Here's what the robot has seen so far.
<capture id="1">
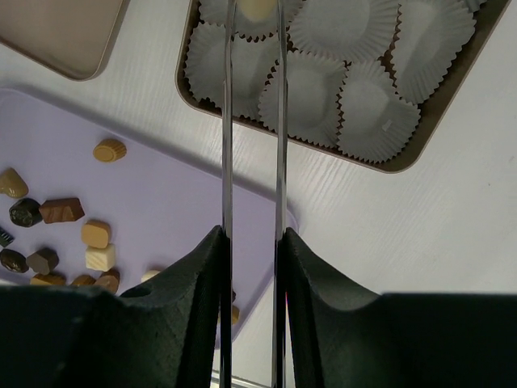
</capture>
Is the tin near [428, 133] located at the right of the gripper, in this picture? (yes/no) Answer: Yes
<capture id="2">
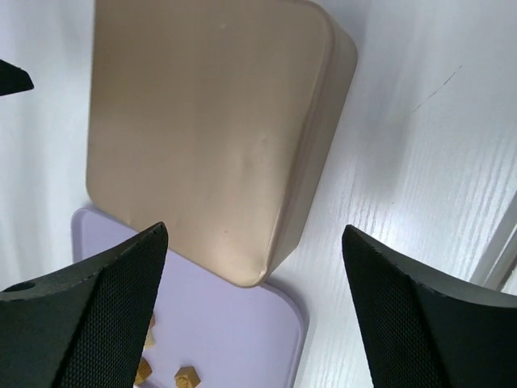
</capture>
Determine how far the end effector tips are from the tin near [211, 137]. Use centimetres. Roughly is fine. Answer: Estimated at 8 centimetres.
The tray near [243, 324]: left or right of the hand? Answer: The answer is left.
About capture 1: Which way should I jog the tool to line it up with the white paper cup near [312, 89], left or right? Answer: I'm going with right.
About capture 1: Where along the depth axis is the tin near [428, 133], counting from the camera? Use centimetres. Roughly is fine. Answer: 22 centimetres.
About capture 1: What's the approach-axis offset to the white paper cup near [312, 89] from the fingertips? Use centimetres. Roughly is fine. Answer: About 15 centimetres along the axis.
